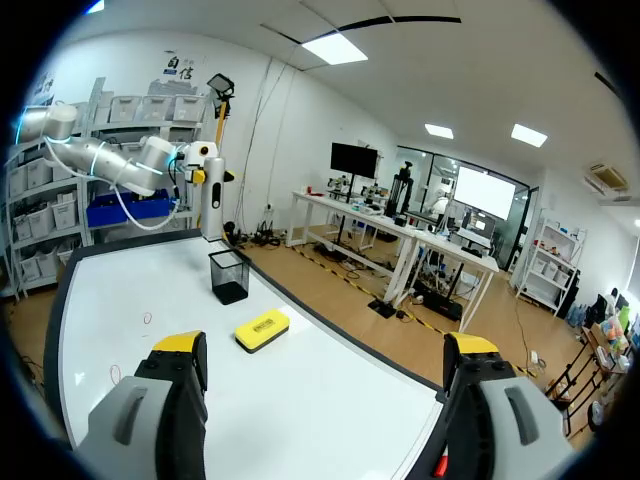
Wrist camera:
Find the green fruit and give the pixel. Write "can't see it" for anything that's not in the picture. can't see it
Please report the distance between the lens and the eraser. Write "can't see it" for anything that's not in the picture. 35.4 centimeters
